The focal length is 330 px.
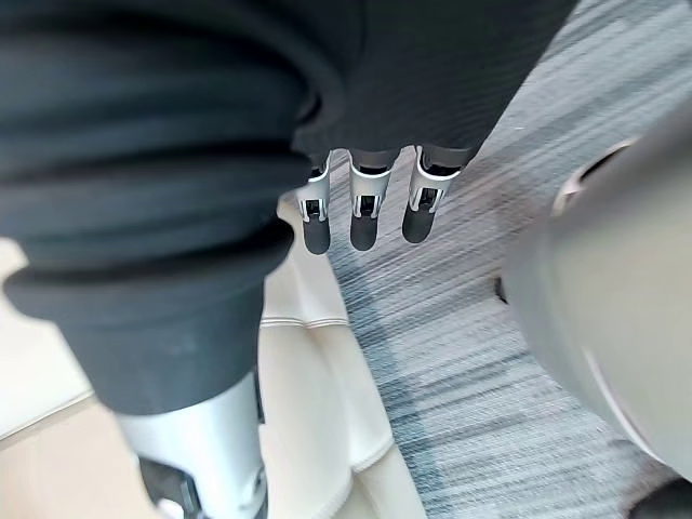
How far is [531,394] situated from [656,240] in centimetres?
42.0

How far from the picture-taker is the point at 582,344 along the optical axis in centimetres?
23.9

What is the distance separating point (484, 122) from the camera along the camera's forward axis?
0.286ft

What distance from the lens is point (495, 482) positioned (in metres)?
0.536

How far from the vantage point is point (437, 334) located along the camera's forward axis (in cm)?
57.3

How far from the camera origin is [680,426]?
0.604ft

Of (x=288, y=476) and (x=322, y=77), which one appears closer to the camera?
(x=322, y=77)

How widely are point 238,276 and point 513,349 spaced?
571 mm

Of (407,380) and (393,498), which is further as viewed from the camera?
(407,380)

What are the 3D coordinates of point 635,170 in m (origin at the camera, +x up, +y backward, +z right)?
(0.062, -0.194, 0.178)

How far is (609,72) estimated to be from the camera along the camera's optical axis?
473mm

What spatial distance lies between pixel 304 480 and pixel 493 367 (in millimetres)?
372

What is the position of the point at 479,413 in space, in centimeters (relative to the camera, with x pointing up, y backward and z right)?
(-23.3, -54.6, 23.7)

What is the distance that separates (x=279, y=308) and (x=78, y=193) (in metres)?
0.344

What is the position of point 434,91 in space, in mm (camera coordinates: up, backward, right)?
(39, -71, 21)

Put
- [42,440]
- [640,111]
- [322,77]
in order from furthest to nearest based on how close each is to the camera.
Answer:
[640,111]
[42,440]
[322,77]

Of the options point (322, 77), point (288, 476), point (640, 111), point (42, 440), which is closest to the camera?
point (322, 77)

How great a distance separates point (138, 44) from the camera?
0.037 m

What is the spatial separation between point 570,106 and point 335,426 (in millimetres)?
567

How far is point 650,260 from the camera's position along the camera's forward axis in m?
0.181

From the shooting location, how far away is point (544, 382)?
0.511m

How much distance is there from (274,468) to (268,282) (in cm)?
18.8

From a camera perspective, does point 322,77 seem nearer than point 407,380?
Yes
